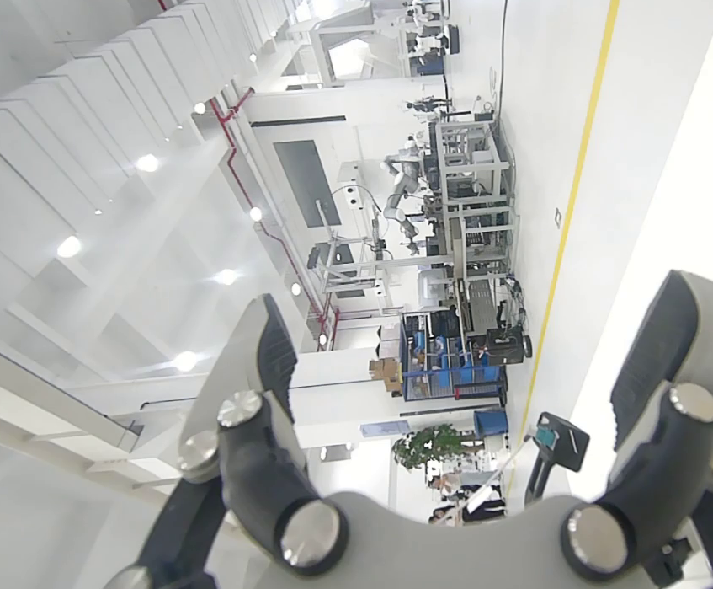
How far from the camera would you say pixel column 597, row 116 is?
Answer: around 1.74 metres
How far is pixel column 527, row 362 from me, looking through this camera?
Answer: around 3.95 metres
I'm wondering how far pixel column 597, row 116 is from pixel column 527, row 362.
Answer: around 2.89 metres
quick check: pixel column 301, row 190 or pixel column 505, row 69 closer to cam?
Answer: pixel column 505, row 69
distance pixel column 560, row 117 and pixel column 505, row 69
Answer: around 1.77 metres
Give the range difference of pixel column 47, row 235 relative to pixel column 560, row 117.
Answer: around 1.53 metres
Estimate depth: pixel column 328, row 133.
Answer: around 6.50 metres
